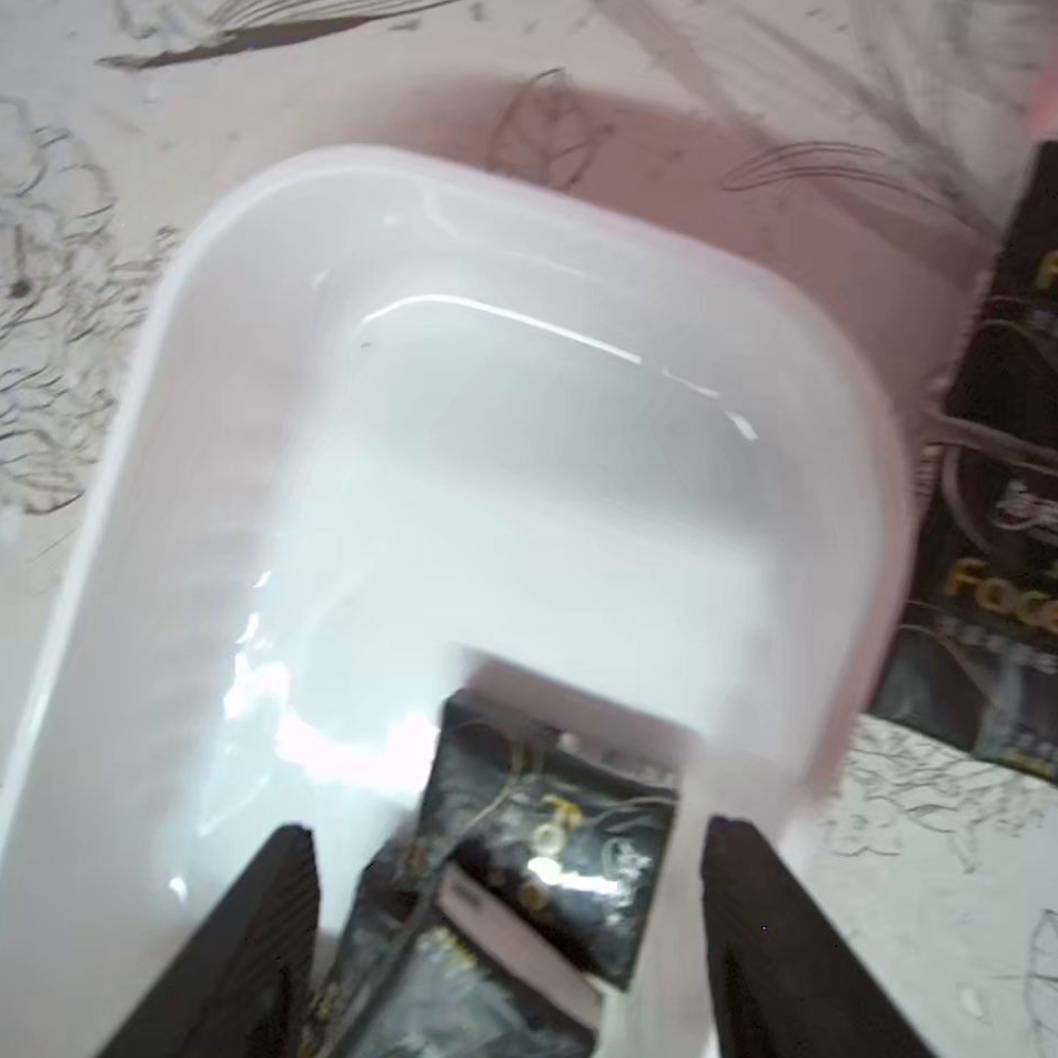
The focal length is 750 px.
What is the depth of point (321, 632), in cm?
22.6
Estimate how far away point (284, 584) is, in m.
0.229
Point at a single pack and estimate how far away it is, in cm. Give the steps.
Location: (1004, 618)
Edges: (964, 753), (1057, 475)
Span in pixels = √((1057 − 964)² + (753 − 475)²) = 293 px
Real span ≈ 6.2 cm
Depth = focal length × real span ÷ span in pixels = 750 × 6.2 ÷ 293 = 15.9 cm
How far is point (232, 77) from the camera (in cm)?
24.0
